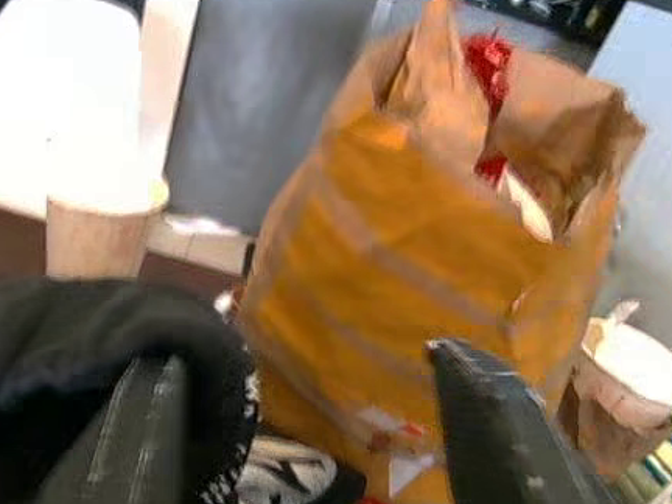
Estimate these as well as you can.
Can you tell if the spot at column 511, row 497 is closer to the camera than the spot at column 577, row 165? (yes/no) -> yes
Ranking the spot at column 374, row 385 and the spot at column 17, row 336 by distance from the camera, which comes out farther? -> The spot at column 374, row 385 is more distant.
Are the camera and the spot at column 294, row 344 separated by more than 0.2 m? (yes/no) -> yes
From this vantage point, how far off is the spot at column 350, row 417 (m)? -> Somewhere near 0.31 m.
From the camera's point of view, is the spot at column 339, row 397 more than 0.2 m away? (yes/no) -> yes
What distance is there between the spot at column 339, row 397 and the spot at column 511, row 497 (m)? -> 0.23 m
